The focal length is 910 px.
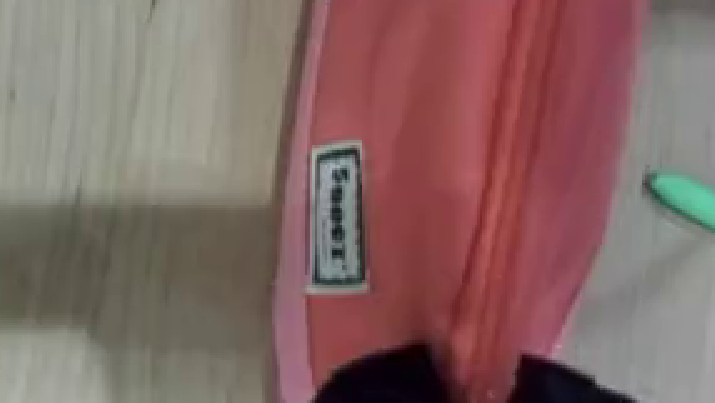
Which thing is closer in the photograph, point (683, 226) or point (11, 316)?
point (11, 316)

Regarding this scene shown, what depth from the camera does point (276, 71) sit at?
0.27m

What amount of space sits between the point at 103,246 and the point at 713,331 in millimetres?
187

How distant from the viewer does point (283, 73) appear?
268mm

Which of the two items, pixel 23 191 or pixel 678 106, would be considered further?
pixel 678 106

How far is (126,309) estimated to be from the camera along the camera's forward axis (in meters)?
0.24

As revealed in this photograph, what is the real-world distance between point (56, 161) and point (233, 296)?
2.44 inches

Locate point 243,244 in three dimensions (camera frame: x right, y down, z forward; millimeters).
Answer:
(-32, 12, 257)

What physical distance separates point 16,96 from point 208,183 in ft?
0.19

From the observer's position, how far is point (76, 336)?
240 mm

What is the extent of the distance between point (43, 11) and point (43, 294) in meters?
0.08

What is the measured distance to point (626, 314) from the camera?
28.7cm

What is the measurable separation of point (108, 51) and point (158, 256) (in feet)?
0.19

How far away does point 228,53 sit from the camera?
0.866 ft

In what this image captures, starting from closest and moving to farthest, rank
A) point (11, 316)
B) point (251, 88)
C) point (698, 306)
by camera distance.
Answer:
point (11, 316) < point (251, 88) < point (698, 306)

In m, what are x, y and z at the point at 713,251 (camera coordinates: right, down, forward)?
(0.109, 0.016, 0.298)

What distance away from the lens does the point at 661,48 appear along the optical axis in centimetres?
30.3

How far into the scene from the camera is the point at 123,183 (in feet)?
0.82

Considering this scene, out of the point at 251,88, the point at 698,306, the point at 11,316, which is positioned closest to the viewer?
the point at 11,316

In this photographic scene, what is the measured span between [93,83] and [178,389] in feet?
0.29

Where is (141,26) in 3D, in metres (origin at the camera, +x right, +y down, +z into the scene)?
(-0.061, -0.049, 0.258)

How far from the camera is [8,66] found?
0.806 feet
